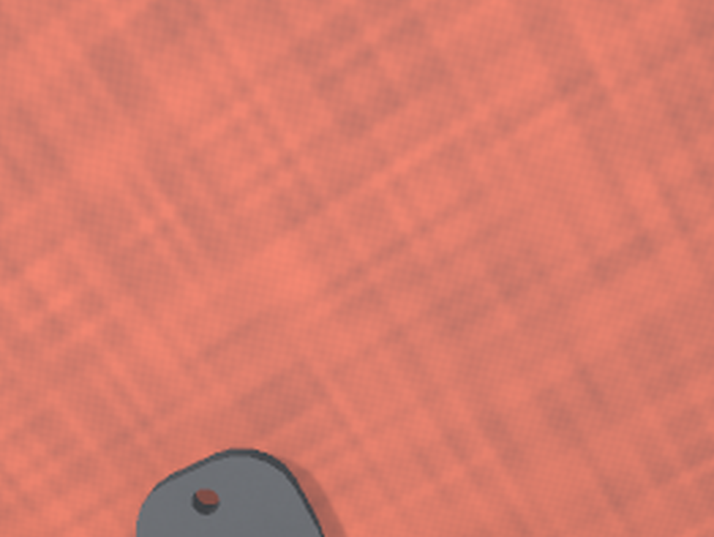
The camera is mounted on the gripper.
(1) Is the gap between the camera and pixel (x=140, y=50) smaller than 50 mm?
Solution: No
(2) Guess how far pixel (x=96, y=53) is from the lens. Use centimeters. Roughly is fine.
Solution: Maybe 10 cm.
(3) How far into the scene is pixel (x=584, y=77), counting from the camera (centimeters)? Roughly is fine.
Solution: Looks like 11 cm.
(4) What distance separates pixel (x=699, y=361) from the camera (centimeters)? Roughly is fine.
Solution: Roughly 11 cm from the viewpoint.
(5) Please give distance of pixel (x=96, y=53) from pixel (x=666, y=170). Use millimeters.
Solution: Around 73 mm, point to point.
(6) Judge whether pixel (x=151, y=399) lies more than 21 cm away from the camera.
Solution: No
